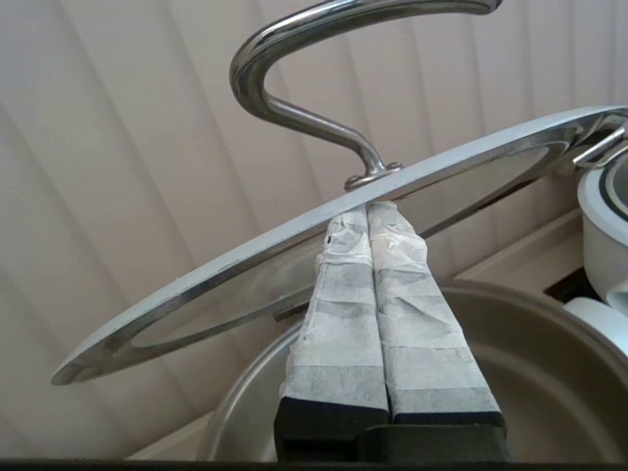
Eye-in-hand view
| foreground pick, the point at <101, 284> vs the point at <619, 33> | the point at <101, 284> |
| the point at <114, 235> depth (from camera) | 402 mm |
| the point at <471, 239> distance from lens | 559 mm |
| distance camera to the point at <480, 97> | 501 mm |
